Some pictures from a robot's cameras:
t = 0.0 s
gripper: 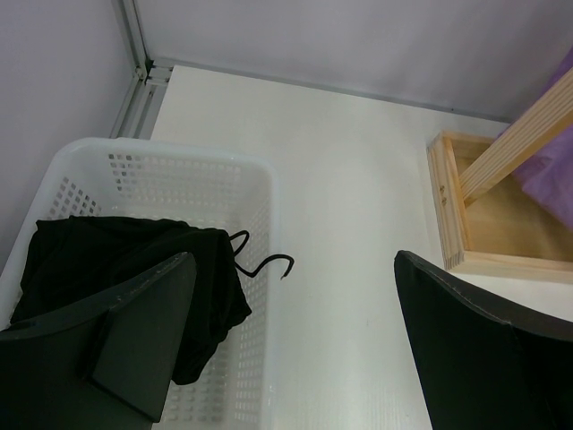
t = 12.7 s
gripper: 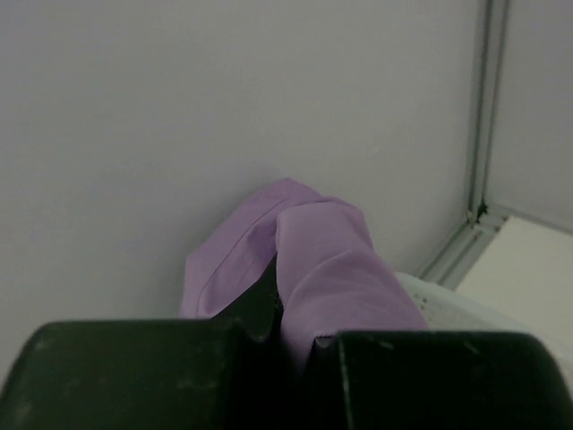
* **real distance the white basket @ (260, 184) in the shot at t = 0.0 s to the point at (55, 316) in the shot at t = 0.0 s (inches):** 14.6
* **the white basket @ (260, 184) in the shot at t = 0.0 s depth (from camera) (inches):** 17.5
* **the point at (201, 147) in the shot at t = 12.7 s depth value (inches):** 10.0
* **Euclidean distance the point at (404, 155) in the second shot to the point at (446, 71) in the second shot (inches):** 4.8
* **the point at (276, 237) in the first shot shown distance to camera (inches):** 15.6
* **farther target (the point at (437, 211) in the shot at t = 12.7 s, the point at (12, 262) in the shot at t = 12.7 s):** point at (437, 211) in the shot at t = 12.7 s
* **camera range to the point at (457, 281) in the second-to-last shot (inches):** 4.1
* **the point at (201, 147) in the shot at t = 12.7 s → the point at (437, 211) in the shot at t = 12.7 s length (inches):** 17.8
